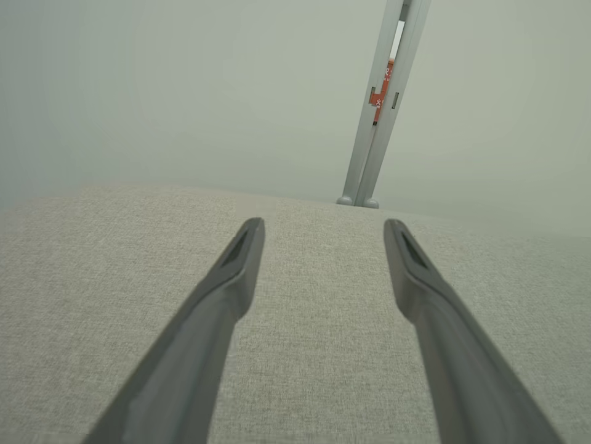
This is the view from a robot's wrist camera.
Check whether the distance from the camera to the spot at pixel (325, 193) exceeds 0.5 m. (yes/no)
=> Yes.
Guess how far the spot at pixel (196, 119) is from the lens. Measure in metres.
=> 0.659 m.
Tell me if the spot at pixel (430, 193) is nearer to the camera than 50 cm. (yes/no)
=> No.
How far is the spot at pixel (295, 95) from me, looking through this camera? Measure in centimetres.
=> 62.8 cm.
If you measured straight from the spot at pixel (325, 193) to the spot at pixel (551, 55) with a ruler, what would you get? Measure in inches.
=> 22.6 in.
